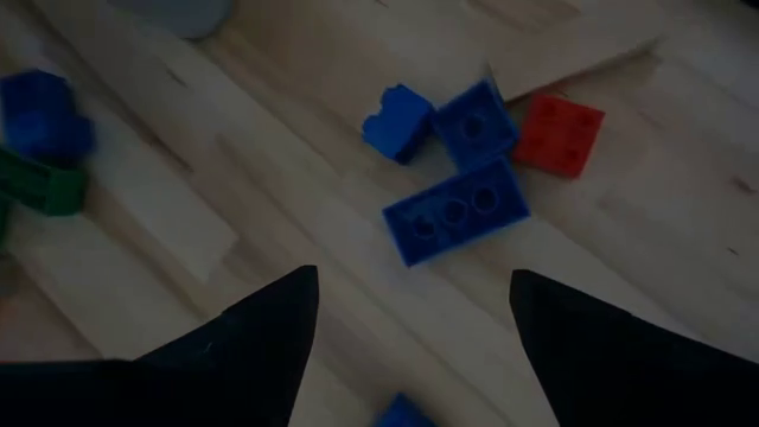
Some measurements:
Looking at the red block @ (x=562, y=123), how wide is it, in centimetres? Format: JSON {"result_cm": 3.1}
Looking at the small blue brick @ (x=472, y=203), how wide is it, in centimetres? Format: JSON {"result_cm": 3.0}
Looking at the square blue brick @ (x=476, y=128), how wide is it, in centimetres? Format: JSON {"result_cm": 3.1}
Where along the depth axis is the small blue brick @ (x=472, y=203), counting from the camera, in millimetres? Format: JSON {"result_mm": 180}
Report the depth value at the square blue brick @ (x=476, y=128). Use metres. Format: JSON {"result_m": 0.181}
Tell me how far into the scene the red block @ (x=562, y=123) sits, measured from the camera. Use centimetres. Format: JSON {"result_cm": 17.4}
